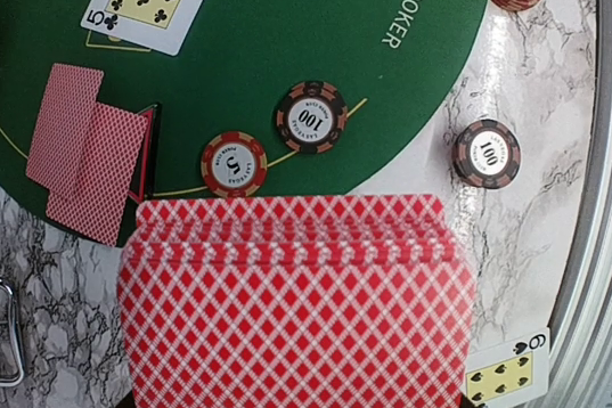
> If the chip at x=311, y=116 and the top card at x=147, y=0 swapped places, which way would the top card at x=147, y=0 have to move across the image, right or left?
right
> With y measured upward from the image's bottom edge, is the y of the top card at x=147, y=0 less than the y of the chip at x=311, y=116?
no
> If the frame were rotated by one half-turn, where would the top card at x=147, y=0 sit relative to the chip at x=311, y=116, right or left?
right
